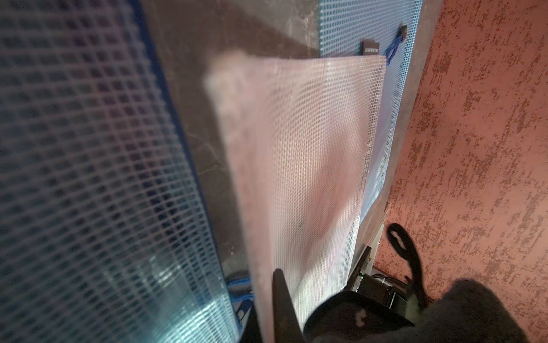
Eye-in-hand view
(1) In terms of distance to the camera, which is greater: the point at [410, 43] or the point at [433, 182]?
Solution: the point at [433, 182]
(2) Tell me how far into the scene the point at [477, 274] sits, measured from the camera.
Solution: 21.6 inches
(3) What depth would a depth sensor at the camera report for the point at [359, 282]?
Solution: 16.9 inches
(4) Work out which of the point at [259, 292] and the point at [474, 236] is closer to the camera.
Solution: the point at [259, 292]
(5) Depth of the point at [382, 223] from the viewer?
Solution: 25.5 inches
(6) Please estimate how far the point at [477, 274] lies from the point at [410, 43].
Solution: 25.8 inches
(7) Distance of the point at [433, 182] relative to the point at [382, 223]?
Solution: 7.5 inches
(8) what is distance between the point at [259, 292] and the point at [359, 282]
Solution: 17.6 inches
